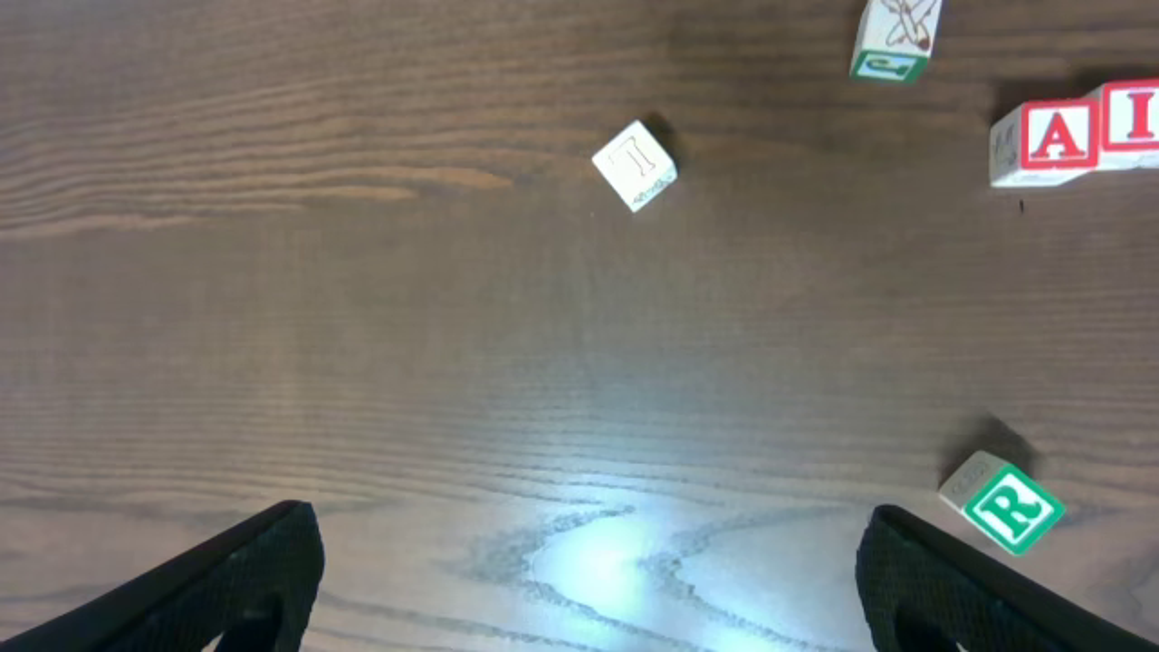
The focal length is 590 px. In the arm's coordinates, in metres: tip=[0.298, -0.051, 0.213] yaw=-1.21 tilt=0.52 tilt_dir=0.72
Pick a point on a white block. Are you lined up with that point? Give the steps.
White block: at (1044, 138)
Going straight down, the gripper lands at: (665, 402)
Error right in the image: about 0.162 m
Error up in the image: about 0.121 m
Image right, in the arm's axes = (cos(yaw), sin(yaw)) = (cos(-1.21), sin(-1.21)) = (0.353, -0.936)
Image up, in the arm's axes = (-sin(yaw), cos(yaw)) = (0.936, 0.353)
Move = error right * image right + error up * image up = 0.162 * (0.353, -0.936) + 0.121 * (0.936, 0.353) = (0.170, -0.109) m
Target = tip + move = (0.298, -0.051) + (0.170, -0.109) = (0.468, -0.160) m
Distance to move = sqrt(0.170^2 + (-0.109)^2) = 0.202 m
Lined up (within 0.02 m)? 0.202 >= 0.02, so no
